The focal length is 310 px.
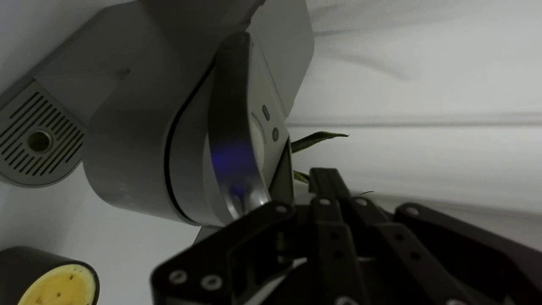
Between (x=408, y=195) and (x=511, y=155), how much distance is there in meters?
0.307

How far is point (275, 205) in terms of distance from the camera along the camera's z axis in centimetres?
12.1

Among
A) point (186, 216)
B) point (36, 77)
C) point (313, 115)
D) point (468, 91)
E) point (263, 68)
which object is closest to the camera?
point (186, 216)

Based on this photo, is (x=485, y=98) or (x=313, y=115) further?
(x=313, y=115)

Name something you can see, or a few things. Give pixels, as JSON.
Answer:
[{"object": "curved band", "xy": [230, 127]}]

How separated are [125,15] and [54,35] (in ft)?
0.277

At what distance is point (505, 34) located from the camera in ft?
1.681

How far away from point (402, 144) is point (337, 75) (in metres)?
0.262

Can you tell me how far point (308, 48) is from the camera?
0.390 m

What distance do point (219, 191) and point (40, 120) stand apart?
0.263 m

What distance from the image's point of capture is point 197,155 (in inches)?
7.88

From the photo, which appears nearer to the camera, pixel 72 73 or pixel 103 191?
pixel 103 191

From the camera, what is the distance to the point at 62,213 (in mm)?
390

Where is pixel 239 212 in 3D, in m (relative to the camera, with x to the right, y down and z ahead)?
(-0.020, 0.036, 0.191)

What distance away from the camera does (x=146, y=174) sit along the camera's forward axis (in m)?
0.214

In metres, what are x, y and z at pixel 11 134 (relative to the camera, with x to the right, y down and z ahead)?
(-0.265, -0.020, 0.318)

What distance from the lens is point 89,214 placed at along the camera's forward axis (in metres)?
0.423

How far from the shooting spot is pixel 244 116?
0.654 ft
